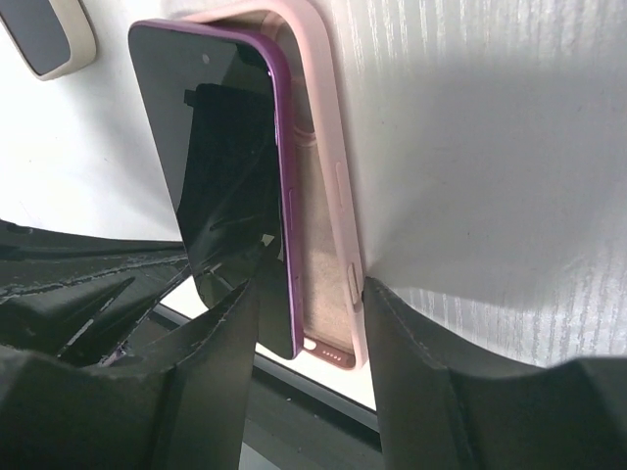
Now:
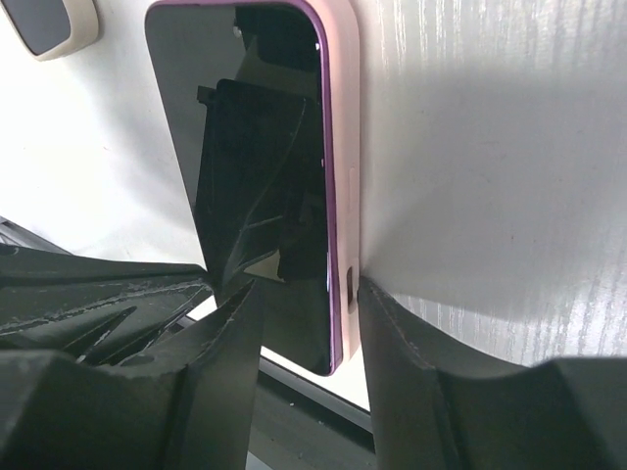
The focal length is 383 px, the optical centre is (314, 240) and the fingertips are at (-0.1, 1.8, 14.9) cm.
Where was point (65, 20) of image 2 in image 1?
[64, 43]
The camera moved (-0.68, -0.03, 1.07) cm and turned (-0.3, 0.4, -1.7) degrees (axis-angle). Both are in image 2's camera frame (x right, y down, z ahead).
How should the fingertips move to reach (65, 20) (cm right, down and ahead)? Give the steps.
Match in image 1: (64, 43)
Lens distortion: small, but there's too little parallax to triangulate reliably
Depth by eye ≈ 16.3 cm
Right of the camera ≈ -10.7 cm
Down from the camera ≈ -9.5 cm
Offset = (right, down, depth) − fingertips = (-10.7, -9.5, 16.3) − (-0.1, 1.8, 14.9) = (-10.6, -11.3, 1.4) cm
Between the fingers? no
